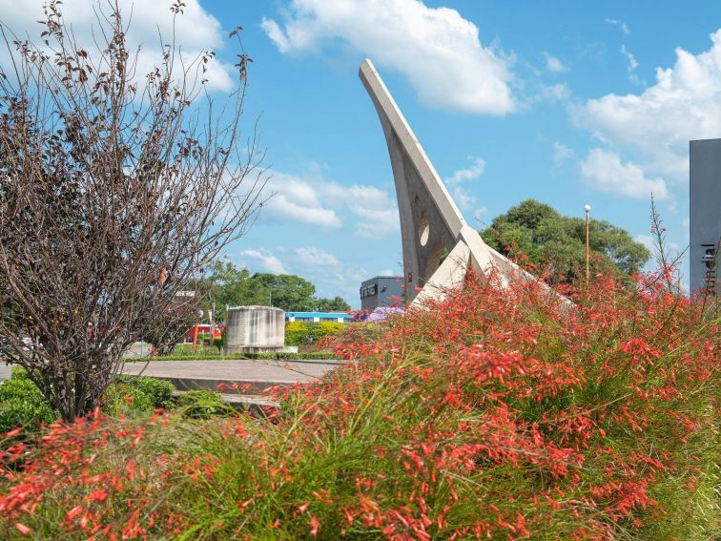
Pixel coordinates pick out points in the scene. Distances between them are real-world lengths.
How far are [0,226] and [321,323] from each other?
32.7 metres

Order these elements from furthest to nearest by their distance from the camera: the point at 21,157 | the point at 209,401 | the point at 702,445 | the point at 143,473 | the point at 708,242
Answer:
1. the point at 708,242
2. the point at 21,157
3. the point at 702,445
4. the point at 209,401
5. the point at 143,473

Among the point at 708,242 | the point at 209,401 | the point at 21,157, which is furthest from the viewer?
the point at 708,242

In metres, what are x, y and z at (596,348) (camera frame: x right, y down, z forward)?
(1.47, 0.49, 4.27)

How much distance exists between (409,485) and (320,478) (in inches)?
13.5

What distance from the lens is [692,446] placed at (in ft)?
14.3

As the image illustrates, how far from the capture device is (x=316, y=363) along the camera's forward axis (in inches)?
727

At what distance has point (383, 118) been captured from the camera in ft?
66.8

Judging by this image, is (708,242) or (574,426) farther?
(708,242)

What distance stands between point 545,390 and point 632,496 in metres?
0.70

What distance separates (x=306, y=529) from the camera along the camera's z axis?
238 centimetres

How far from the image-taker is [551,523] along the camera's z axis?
9.61ft

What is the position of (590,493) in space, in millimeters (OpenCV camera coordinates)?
(1242, 1204, 3691)

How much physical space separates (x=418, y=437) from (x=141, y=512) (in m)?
1.06

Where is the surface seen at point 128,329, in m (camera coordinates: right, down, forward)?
(-1.81, 0.46, 5.34)

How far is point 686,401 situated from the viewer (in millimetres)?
4410

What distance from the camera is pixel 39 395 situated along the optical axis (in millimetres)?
8820

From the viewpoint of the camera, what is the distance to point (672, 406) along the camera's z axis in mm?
4375

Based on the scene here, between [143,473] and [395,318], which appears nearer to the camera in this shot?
[143,473]

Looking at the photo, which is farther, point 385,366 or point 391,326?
point 391,326

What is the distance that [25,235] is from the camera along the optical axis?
5039mm

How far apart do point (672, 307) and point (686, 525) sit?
1.49 m

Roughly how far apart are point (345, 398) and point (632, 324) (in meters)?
2.39
